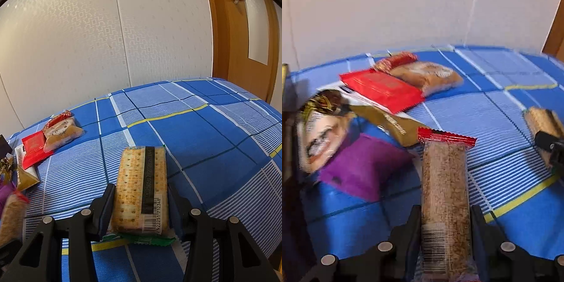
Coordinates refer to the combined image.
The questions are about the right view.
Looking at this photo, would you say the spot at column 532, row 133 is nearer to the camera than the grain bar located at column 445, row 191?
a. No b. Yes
a.

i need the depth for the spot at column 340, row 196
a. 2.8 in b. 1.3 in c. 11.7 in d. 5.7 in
d.

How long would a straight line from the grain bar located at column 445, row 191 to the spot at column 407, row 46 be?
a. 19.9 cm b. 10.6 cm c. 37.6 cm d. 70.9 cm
c.

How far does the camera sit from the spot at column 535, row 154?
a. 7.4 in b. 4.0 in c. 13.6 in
a.

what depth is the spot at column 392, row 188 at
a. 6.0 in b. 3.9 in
a.

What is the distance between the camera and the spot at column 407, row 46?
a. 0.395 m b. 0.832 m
a.

